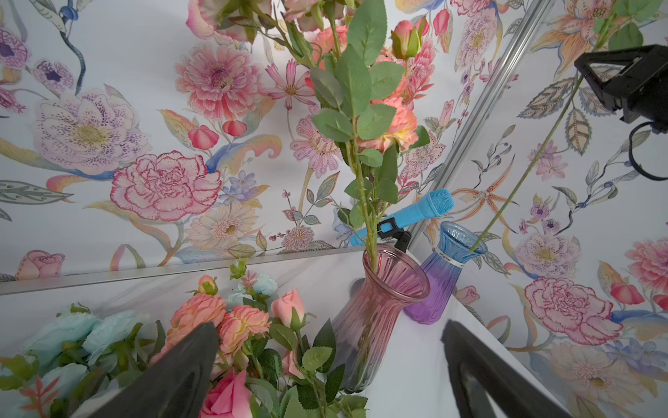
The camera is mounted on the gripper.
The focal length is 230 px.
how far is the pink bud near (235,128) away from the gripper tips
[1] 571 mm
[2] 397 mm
2
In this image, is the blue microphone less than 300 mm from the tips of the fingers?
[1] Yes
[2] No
2
